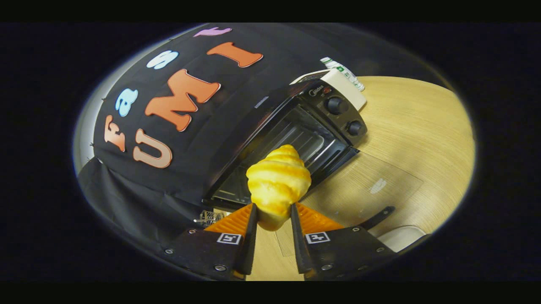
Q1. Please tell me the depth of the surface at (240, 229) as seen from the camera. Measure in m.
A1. 0.094 meters

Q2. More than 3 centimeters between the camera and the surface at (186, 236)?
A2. yep

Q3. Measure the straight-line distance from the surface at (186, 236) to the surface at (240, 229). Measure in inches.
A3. 2.0 inches

